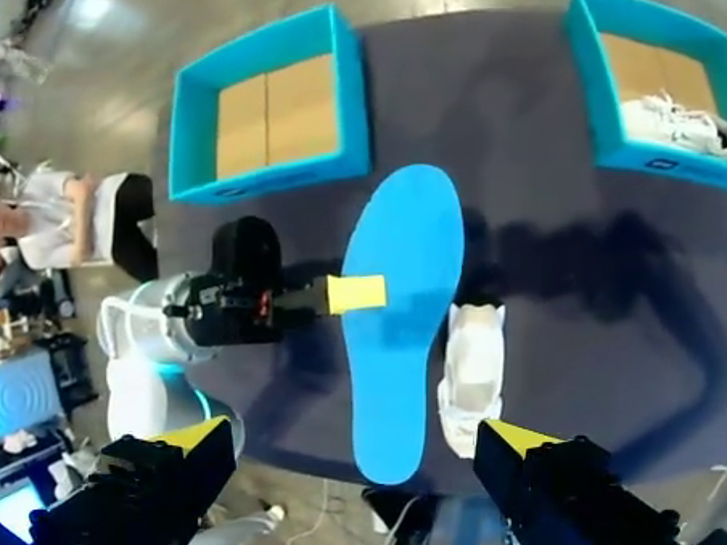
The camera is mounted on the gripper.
Seen from the camera, the spot at pixel 256,362 lies at a depth of 71 cm.
The image puts the spot at pixel 180,402 at a depth of 31 cm.
Along the camera's viewing axis, the spot at pixel 90,275 is 216 cm out.
The 3D distance between the spot at pixel 180,402 and the spot at pixel 256,362 comes to 40 cm.
